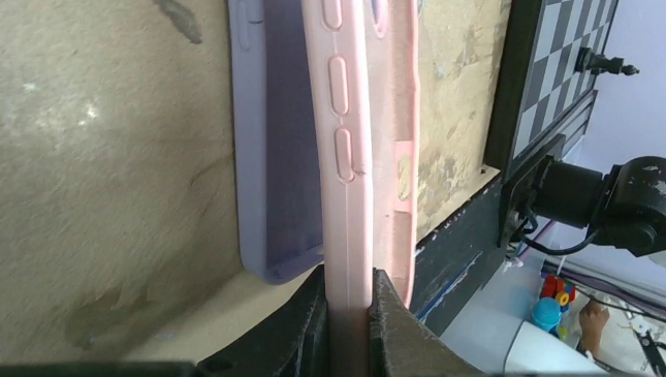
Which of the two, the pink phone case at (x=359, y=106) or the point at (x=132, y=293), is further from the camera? point at (x=132, y=293)
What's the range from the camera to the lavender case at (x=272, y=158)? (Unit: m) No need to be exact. 0.13
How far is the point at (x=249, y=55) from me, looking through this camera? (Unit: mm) 119
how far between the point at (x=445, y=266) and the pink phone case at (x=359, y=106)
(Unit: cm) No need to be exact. 26
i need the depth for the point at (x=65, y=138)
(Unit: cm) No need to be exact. 10
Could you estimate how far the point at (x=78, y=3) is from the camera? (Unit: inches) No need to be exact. 4
